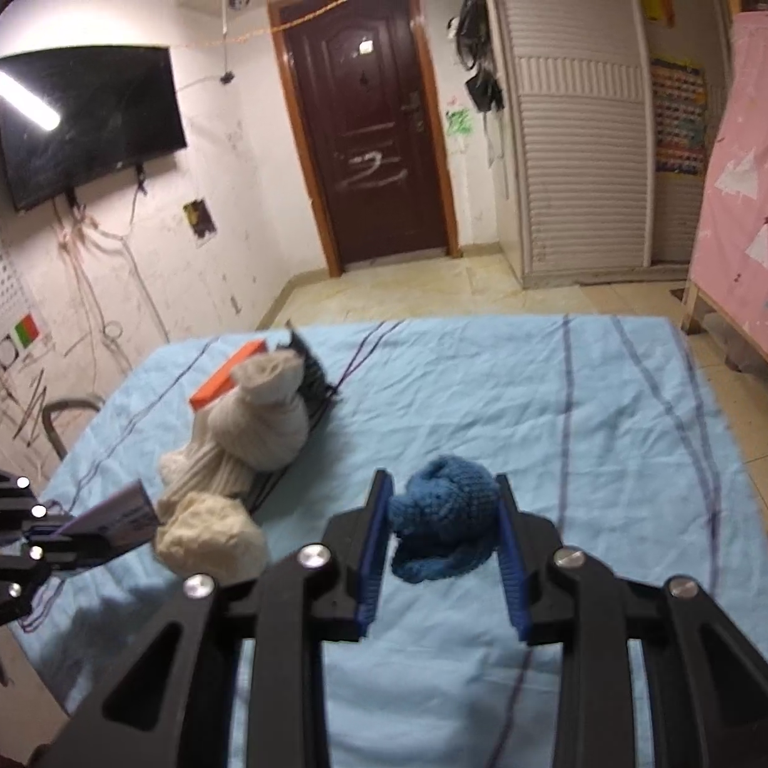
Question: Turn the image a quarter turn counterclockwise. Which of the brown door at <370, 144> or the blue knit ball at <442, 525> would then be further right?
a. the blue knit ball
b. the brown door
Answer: a

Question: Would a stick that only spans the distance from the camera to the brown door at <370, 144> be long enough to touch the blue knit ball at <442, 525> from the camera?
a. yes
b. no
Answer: a

